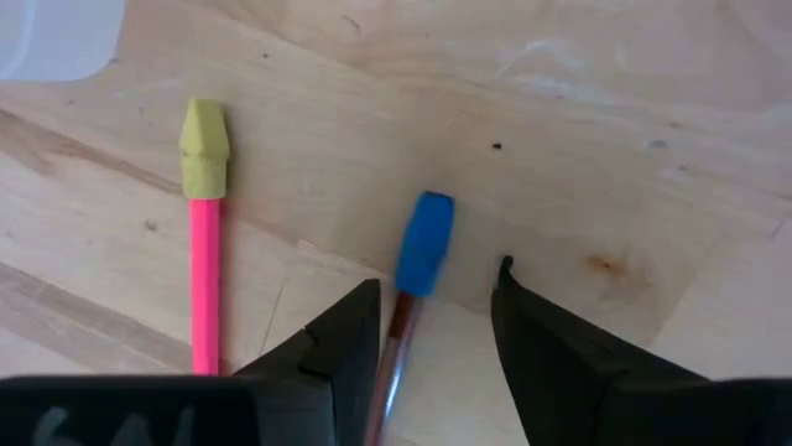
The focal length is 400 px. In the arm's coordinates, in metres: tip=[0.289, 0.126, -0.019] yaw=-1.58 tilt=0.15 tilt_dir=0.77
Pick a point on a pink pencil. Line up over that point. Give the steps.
Pink pencil: pixel (203, 268)
Going straight down, the gripper lands at: (436, 293)
Offset right in the picture ≈ -0.061 m
Offset up in the picture ≈ 0.008 m
Picture right, in the arm's axes = (cos(yaw), sin(yaw)) = (cos(-1.58), sin(-1.58)) = (-0.009, -1.000)
Picture up, in the arm's axes = (-sin(yaw), cos(yaw)) = (1.000, -0.009)
Move = offset right × picture right + offset up × picture up = -0.061 × (-0.009, -1.000) + 0.008 × (1.000, -0.009) = (0.009, 0.061) m
Target = tip + move = (0.289, 0.126) + (0.009, 0.061) = (0.298, 0.187) m
Distance to move = √(0.009² + 0.061²) = 0.062 m
Lined up to begin with (within 0.02 m)? 0.062 ≥ 0.02, so no
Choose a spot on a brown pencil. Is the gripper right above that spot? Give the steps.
Brown pencil: pixel (399, 335)
Going straight down, the gripper lands at: (436, 293)
Offset right in the picture ≈ -0.010 m
Offset up in the picture ≈ -0.010 m
Picture right, in the arm's axes = (cos(yaw), sin(yaw)) = (cos(-1.58), sin(-1.58)) = (-0.009, -1.000)
Picture up, in the arm's axes = (-sin(yaw), cos(yaw)) = (1.000, -0.009)
Move = offset right × picture right + offset up × picture up = -0.010 × (-0.009, -1.000) + (-0.010) × (1.000, -0.009) = (-0.010, 0.010) m
Target = tip + move = (0.289, 0.126) + (-0.010, 0.010) = (0.279, 0.136) m
Distance to move = √((-0.010)² + 0.010²) = 0.014 m
Lined up (within 0.02 m)? 0.014 < 0.02, so yes
